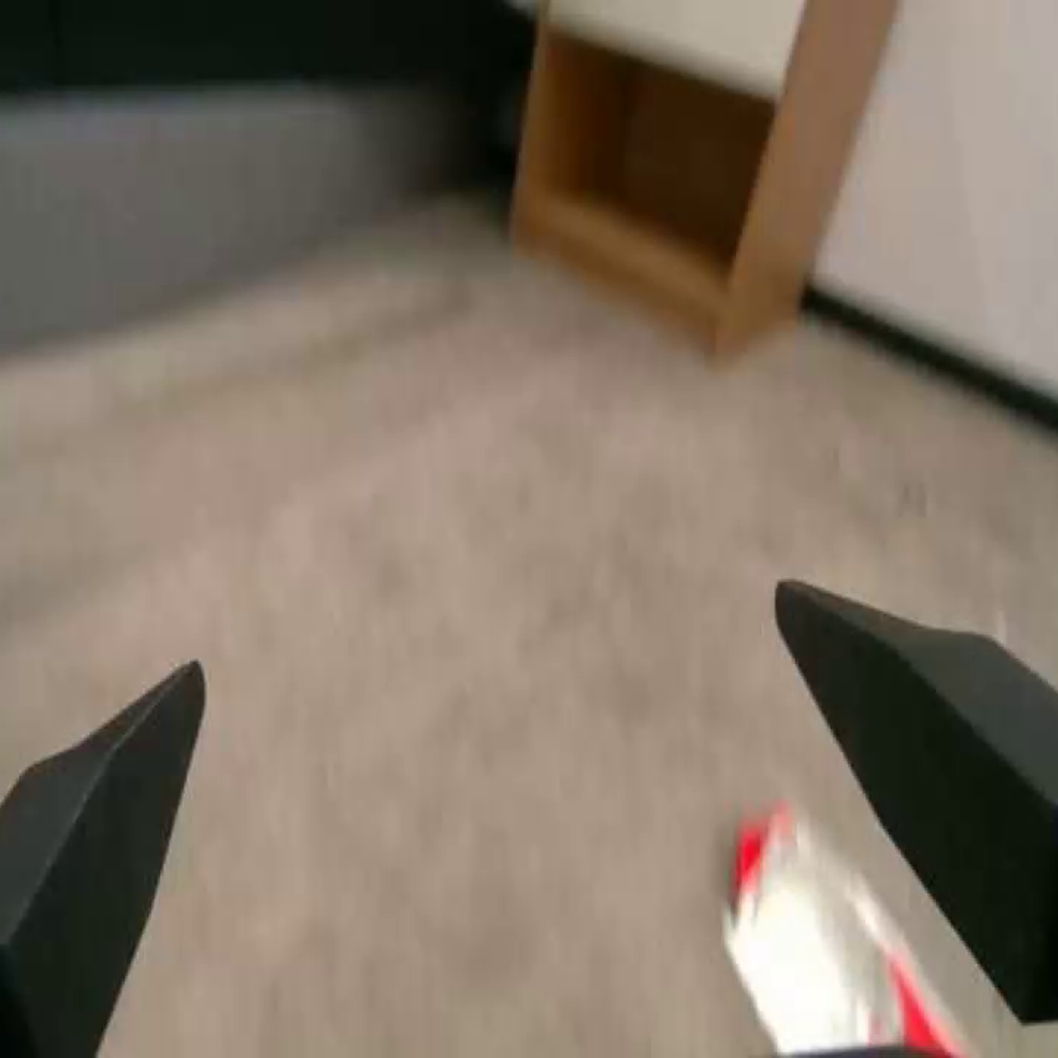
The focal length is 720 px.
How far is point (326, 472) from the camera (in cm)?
67.9
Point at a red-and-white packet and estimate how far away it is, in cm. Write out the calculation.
Location: (832, 979)
Opposite edges: (754, 1002), (889, 921)
Size in the image = √((889 - 754)² + (1002 - 921)²) = 157 px
Actual size ≈ 8.6 cm
Depth = focal length · actual size / size in the image = 720 · 8.6 / 157 = 39.4 cm
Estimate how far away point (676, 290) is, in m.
1.021
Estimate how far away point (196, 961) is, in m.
0.371
